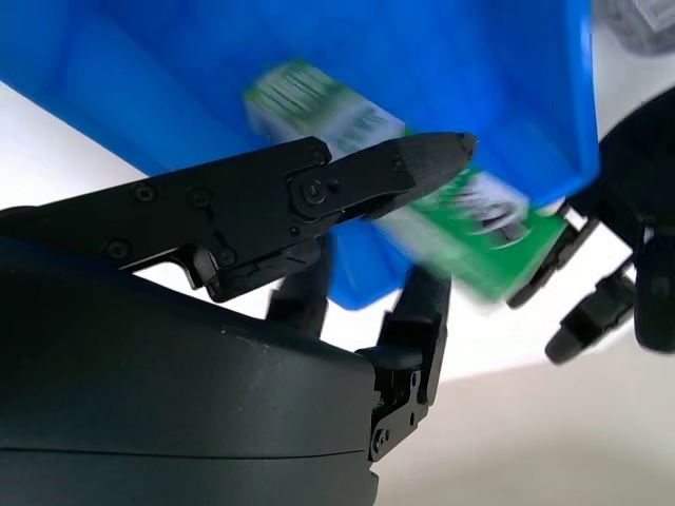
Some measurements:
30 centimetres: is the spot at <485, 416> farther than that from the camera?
yes
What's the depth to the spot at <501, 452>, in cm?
around 55.9 centimetres
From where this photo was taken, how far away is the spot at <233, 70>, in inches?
around 8.0 inches
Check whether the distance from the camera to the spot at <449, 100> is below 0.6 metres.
yes
